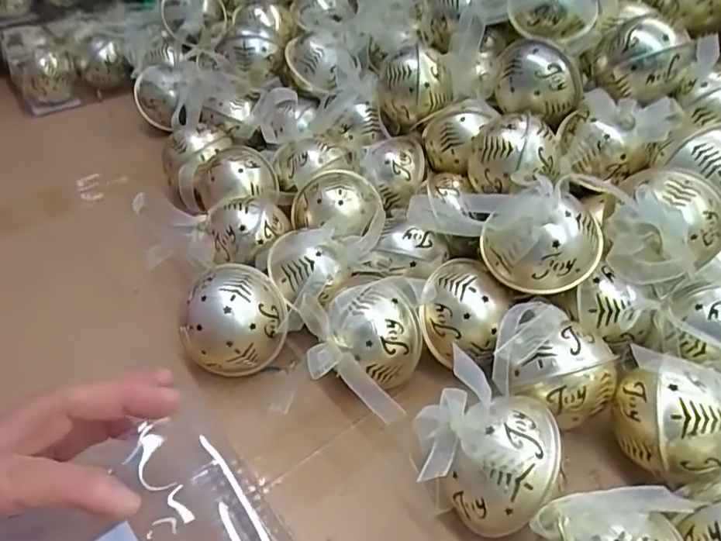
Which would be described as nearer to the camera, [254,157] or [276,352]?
[276,352]

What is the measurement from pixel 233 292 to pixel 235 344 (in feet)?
0.088

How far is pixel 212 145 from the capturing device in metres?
0.418

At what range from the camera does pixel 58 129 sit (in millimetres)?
578

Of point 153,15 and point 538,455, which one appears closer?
point 538,455

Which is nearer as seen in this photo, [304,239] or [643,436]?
[643,436]

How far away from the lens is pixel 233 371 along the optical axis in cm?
31.6

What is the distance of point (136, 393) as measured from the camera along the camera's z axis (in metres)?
0.233

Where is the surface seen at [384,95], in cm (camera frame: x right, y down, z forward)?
(1.7, -12.8, 41.7)

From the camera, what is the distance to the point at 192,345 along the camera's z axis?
0.306 meters

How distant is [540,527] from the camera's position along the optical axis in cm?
22.2

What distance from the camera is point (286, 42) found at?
0.477 meters

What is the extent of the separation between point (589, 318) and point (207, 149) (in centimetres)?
28.3

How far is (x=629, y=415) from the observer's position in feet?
0.857

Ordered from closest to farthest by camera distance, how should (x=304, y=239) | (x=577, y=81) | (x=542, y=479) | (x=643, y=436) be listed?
(x=542, y=479) < (x=643, y=436) < (x=304, y=239) < (x=577, y=81)

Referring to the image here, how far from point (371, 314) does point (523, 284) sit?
7.9 centimetres

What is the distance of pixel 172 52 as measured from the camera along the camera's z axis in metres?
0.539

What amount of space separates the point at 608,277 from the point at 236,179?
241 millimetres

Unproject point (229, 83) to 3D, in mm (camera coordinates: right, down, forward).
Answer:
(-104, -148, 454)

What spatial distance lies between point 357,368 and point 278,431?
53 mm

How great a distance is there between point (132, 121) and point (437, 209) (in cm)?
33.9

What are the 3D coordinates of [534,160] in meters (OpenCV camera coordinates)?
(0.100, -0.064, 0.330)

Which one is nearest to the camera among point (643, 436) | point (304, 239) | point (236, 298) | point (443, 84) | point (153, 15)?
point (643, 436)
